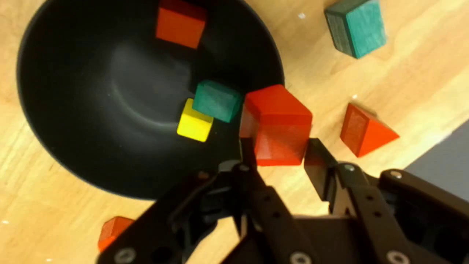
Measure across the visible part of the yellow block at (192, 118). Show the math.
Actual span ~ 2.8 cm
Edges: (181, 115), (211, 125)
Apparent span = sqrt((211 - 181)**2 + (125 - 115)**2) = 32 px
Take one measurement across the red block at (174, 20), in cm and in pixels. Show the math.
Actual span ~ 3.2 cm
Edges: (158, 16), (203, 29)
Apparent span = sqrt((203 - 158)**2 + (29 - 16)**2) = 47 px
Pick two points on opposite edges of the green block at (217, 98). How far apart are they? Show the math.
Actual span ~ 2.9 cm
Edges: (211, 115), (223, 84)
Apparent span = sqrt((223 - 211)**2 + (115 - 84)**2) = 33 px
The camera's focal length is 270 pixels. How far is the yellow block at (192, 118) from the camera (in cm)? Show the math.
Distance from the camera = focal length * actual span / apparent span = 270 * 2.8 / 32 = 23.6 cm
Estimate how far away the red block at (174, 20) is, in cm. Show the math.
Distance from the camera = focal length * actual span / apparent span = 270 * 3.2 / 47 = 18.4 cm
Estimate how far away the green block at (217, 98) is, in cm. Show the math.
Distance from the camera = focal length * actual span / apparent span = 270 * 2.9 / 33 = 23.7 cm
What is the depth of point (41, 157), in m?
0.26
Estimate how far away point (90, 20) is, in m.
0.18
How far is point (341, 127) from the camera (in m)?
0.30
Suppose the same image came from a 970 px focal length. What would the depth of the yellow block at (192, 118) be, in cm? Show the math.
Distance from the camera = focal length * actual span / apparent span = 970 * 2.8 / 32 = 84.9 cm
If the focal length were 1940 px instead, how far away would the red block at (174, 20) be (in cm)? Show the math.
Distance from the camera = focal length * actual span / apparent span = 1940 * 3.2 / 47 = 132.1 cm
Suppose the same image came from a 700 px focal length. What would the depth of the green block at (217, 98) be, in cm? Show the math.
Distance from the camera = focal length * actual span / apparent span = 700 * 2.9 / 33 = 61.5 cm
